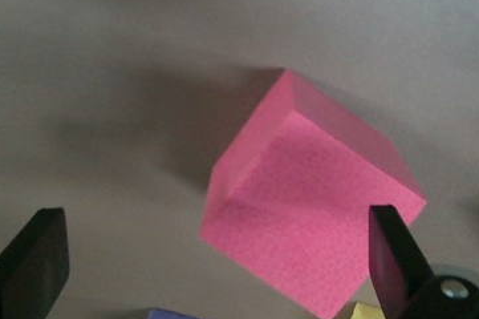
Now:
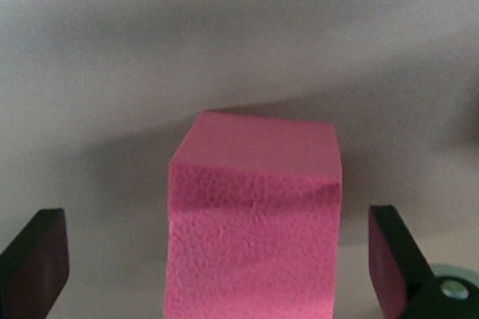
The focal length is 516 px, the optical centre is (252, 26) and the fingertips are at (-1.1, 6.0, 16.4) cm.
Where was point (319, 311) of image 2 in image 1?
[336, 295]
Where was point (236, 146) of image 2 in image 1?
[333, 122]
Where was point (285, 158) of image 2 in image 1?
[374, 155]
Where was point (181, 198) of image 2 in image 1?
[283, 145]
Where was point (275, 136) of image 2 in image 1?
[355, 128]
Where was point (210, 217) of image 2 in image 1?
[298, 173]
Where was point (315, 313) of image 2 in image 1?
[333, 295]
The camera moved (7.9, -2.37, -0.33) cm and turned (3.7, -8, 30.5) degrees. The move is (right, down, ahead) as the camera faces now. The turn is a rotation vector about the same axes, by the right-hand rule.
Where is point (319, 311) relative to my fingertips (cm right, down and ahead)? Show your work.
Same point in image 1: (336, 295)
Lens distortion: small
Without the rotation = (336, 295) rotated by (-3.7, 8, -30.5) degrees = (561, 245)
Disparity in x = 561 − 319 = 242 px
Pixels from centre = 561 − 252 = 309 px
Depth = (focal length × move right − pixels from centre × move ahead) ÷ disparity = (516 × 7.9 − 309 × (-0.33)) ÷ 242 = (4076.4 − (-101.97)) ÷ 242 = 4178.37 ÷ 242 = 17.3 cm
Right of the camera ≈ 2.3 cm
Down from the camera ≈ 9.7 cm
From the fingertips = (right, down, depth) − fingertips = (2.3, 9.7, 17.3) − (-1.1, 6.0, 16.4) = (3.4, 3.7, 0.9) cm
Would closing now pinch that exact spot? no
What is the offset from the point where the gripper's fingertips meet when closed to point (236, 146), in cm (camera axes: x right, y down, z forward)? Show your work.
Same point in image 1: (333, 122)
Lens distortion: small
Without the rotation = (333, 122) rotated by (-3.7, 8, -30.5) degrees = (456, 83)
Disparity in x = 456 − 236 = 220 px
Pixels from centre = 456 − 252 = 204 px
Depth = (focal length × move right − pixels from centre × move ahead) ÷ disparity = (516 × 7.9 − 204 × (-0.33)) ÷ 220 = (4076.4 − (-67.32)) ÷ 220 = 4143.72 ÷ 220 = 18.8 cm
Right of the camera = (x − centre x) × depth ÷ focal length = (236 − 252) × 18.8 ÷ 516 = -0.6 cm
Down from the camera = (y − centre y) × depth ÷ focal length = (146 − 26) × 18.8 ÷ 516 = 4.4 cm
From the fingertips = (right, down, depth) − fingertips = (-0.6, 4.4, 18.8) − (-1.1, 6.0, 16.4) = (0.5, -1.6, 2.4) cm
Would closing now pinch that exact spot? no
